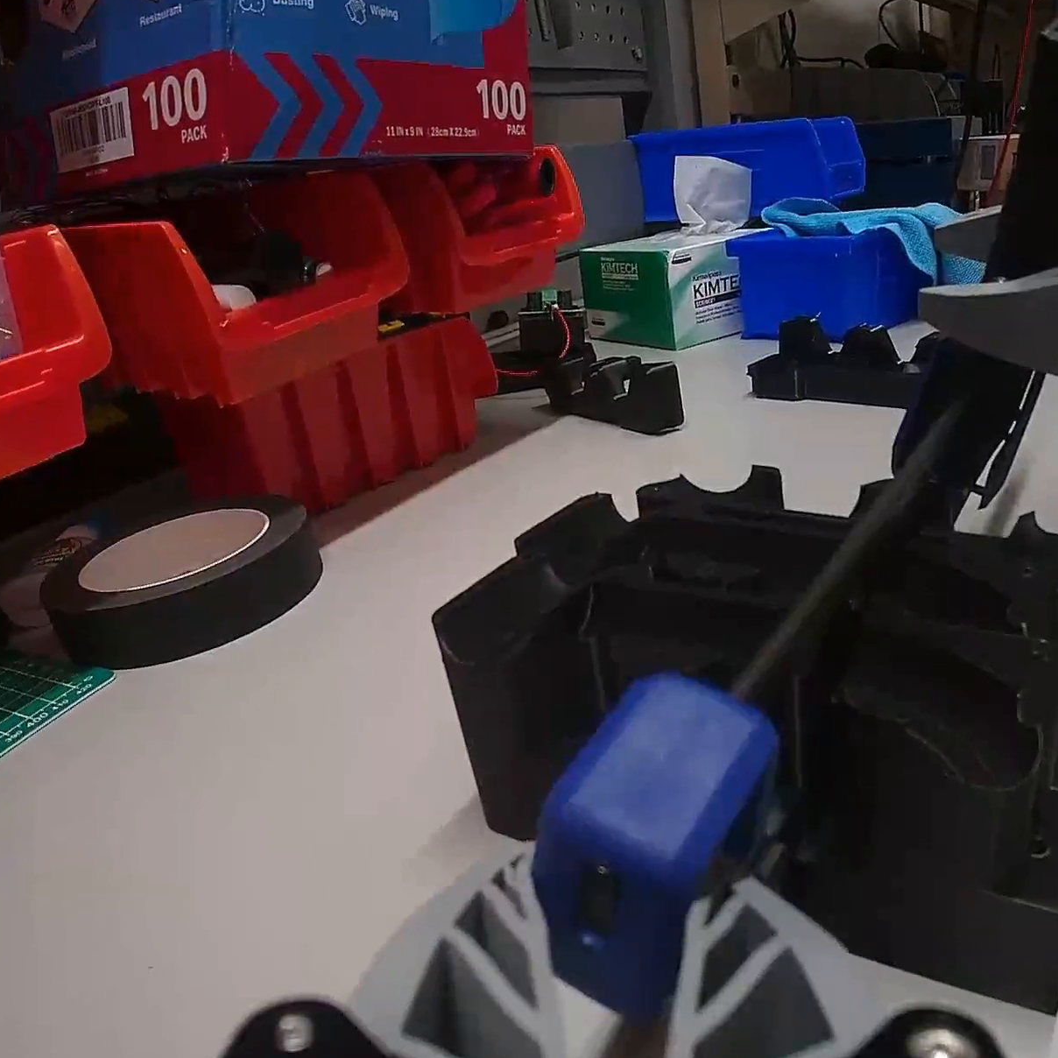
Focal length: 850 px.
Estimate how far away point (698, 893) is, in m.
0.10
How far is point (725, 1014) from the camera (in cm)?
8.4
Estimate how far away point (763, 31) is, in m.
1.10
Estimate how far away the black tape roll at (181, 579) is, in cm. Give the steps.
Real size ≈ 10.3 cm
Opposite edges: (55, 631), (313, 540)
Apparent size = sqrt((313 - 55)^2 + (631 - 540)^2) = 274 px
Distance = focal length * real size / apparent size = 850 * 10.3 / 274 = 32.0 cm
